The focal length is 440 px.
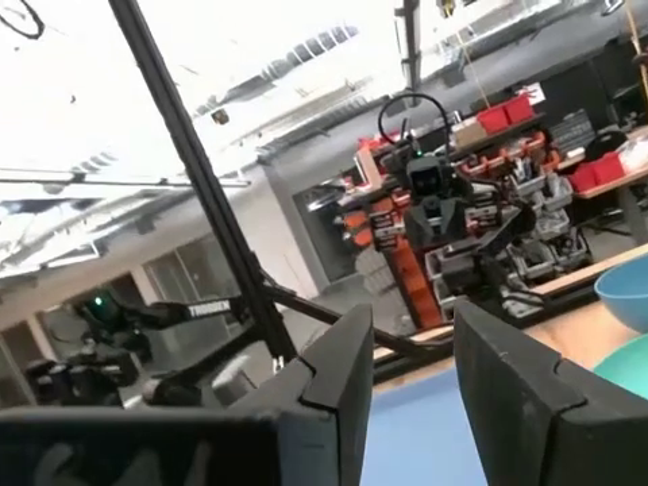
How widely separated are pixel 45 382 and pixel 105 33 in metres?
3.12

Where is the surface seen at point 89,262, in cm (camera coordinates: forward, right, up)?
(514.4, -259.4, -22.0)

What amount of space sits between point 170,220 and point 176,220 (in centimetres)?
5.9

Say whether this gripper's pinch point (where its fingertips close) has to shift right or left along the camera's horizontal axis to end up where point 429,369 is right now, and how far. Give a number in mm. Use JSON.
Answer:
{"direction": "right", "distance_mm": 153}

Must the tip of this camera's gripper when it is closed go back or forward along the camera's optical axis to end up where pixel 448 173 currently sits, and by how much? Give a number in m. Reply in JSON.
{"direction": "forward", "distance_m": 0.507}

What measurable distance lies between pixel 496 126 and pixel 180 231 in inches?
154.01

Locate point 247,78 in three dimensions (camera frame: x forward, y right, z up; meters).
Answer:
(4.148, -0.695, 1.524)

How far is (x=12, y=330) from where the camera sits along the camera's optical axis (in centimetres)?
504.6

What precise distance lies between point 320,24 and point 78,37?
1798mm

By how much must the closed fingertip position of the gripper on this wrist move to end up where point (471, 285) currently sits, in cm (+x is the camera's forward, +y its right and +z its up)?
(59.0, 22.2, -5.1)

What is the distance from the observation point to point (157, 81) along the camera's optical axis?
2.436ft

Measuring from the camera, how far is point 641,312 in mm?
436

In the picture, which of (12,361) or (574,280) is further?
(12,361)

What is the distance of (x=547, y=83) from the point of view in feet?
14.34

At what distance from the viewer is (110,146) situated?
4.40 metres

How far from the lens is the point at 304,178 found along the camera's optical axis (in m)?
5.28

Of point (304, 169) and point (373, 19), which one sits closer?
point (373, 19)

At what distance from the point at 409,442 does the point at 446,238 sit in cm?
26.3

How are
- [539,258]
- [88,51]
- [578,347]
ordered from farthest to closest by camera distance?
[88,51] → [539,258] → [578,347]

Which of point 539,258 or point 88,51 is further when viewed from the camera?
point 88,51

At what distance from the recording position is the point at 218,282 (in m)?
5.14

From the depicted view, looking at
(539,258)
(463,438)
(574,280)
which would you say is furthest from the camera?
(539,258)

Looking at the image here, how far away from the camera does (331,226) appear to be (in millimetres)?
5268

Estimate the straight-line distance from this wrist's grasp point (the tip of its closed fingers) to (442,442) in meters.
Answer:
0.45

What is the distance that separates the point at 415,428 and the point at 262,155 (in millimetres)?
5013

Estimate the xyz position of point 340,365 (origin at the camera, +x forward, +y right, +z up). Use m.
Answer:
(0.071, 0.003, -0.020)

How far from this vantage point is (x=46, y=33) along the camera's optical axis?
9.778ft
